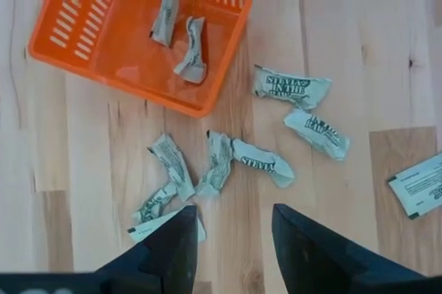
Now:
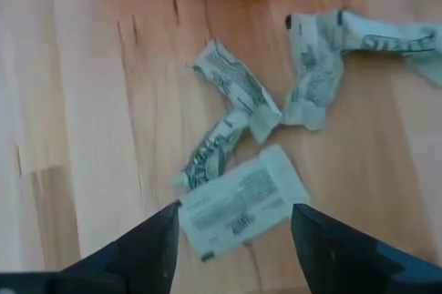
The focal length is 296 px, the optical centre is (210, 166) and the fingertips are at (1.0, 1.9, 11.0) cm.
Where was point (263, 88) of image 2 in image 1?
[187, 173]
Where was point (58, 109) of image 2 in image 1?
[64, 153]
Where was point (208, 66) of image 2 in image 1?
[159, 153]
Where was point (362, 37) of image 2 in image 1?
[240, 157]
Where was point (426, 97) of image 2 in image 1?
[272, 192]
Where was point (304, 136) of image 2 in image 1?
[208, 201]
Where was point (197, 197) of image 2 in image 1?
[145, 227]
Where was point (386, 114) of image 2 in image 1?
[251, 197]
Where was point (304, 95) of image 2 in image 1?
[209, 181]
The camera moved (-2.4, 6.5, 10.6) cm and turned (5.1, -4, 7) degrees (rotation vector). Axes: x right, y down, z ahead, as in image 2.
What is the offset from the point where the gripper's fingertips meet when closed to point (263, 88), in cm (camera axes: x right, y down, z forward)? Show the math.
In image 1: (187, 173)
Lens distortion: small
Without the rotation = (187, 173) rotated by (-5.1, 4, -7) degrees = (210, 201)
Disparity in y = 201 - 88 = 113 px
Pixels from centre = 201 - 166 = 35 px
Depth = (focal length * move down - pixels from centre * move ahead) / disparity = (296 * 6.5 - 35 * 10.6) / 113 = (1924 - 371) / 113 = 1553 / 113 = 13.7 cm
Right of the camera = (x - centre x) * depth / focal length = (263 - 210) * 13.7 / 296 = 2.5 cm
Down from the camera = (y - centre y) * depth / focal length = (88 - 166) * 13.7 / 296 = -3.6 cm
Offset = (right, down, depth) - fingertips = (2.5, -3.6, 13.7) - (1.0, 1.9, 11.0) = (1.5, -5.5, 2.7) cm
Is that point where the fingertips would close? no
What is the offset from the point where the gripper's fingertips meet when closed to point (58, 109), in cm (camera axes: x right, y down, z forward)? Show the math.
In image 1: (64, 153)
Lens distortion: small
Without the rotation = (64, 153) rotated by (-5.1, 4, -7) degrees = (90, 195)
Disparity in y = 195 - 109 = 86 px
Pixels from centre = 195 - 166 = 29 px
Depth = (focal length * move down - pixels from centre * move ahead) / disparity = (296 * 6.5 - 29 * 10.6) / 86 = (1924 - 307.4) / 86 = 1616.6 / 86 = 18.8 cm
Right of the camera = (x - centre x) * depth / focal length = (58 - 210) * 18.8 / 296 = -9.7 cm
Down from the camera = (y - centre y) * depth / focal length = (109 - 166) * 18.8 / 296 = -3.6 cm
Offset = (right, down, depth) - fingertips = (-9.7, -3.6, 18.8) - (1.0, 1.9, 11.0) = (-10.7, -5.5, 7.8) cm
Is that point where the fingertips would close? no
